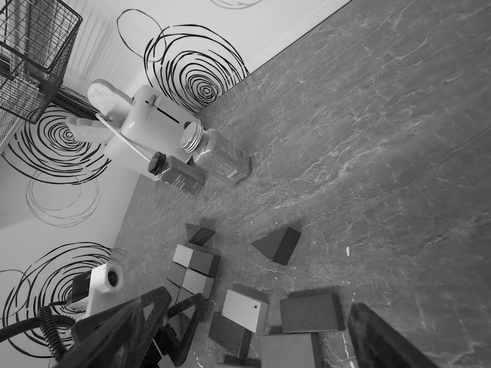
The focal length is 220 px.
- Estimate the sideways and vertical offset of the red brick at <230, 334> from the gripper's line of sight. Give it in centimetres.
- Just 2.1 cm to the left and 17.2 cm down.
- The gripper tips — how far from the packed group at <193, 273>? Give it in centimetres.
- The packed group at <193, 273> is 28.3 cm away.
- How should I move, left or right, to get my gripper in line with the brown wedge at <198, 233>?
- Left.
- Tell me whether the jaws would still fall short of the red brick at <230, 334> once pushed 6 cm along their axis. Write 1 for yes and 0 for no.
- 1
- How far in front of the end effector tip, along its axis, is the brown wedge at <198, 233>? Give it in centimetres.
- Approximately 23.3 cm.
